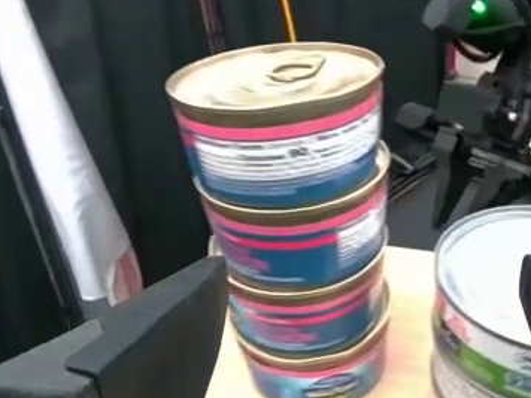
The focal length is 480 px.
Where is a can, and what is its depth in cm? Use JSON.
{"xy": [276, 103], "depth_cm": 16.5}
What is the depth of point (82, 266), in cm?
128.1
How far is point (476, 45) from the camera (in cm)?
39.2
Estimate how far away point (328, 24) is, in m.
1.855
